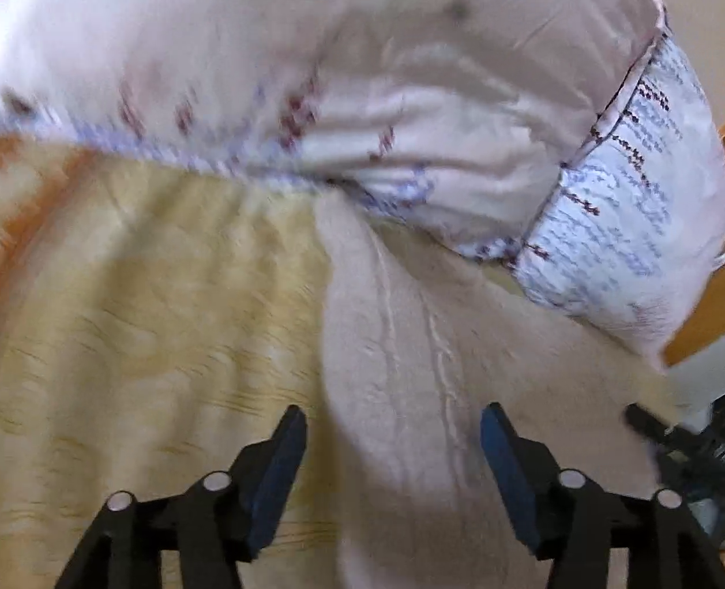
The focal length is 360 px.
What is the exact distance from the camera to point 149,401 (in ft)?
0.411

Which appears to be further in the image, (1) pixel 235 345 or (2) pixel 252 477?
(1) pixel 235 345

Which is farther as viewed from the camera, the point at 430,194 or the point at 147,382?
the point at 430,194

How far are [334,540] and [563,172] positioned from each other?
14.05 inches

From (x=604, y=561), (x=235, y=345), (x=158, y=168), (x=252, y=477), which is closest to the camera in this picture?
(x=604, y=561)

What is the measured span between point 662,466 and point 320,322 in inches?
13.06

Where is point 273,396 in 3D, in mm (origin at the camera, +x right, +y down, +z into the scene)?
(-41, 45, 153)

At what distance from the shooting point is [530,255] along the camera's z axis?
0.312m

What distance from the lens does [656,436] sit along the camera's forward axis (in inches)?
7.34

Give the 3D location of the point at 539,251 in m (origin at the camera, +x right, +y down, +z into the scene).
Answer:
(0.168, -0.044, 0.307)

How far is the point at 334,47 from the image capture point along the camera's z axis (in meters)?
0.159

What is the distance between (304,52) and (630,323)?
450 millimetres

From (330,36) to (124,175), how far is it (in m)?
0.148

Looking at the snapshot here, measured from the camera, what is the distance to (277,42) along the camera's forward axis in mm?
147

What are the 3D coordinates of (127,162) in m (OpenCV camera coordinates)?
(-0.157, -0.090, 0.186)

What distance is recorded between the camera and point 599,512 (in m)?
0.055

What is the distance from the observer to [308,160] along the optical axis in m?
0.211

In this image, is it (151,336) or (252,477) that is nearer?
(252,477)

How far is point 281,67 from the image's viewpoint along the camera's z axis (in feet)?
0.522

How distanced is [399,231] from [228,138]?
0.139m

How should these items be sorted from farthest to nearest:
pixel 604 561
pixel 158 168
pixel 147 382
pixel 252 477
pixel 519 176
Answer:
pixel 519 176 > pixel 158 168 > pixel 147 382 > pixel 252 477 > pixel 604 561

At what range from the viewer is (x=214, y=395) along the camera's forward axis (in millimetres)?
142

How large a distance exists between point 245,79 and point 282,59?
0.073 feet
